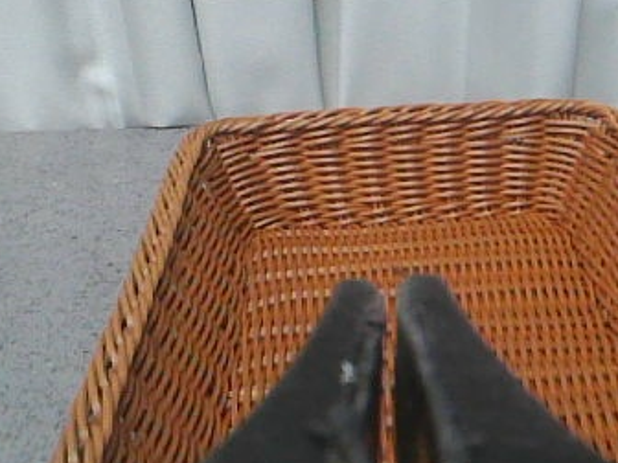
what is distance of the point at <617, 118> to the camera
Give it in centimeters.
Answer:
47.0 cm
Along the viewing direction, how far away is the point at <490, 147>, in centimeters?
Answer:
49.5 cm
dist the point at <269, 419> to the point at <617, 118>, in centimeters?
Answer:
43.1 cm
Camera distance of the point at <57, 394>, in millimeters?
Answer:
415 mm
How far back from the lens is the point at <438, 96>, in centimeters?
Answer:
64.4 cm
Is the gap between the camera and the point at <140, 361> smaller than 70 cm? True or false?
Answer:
true
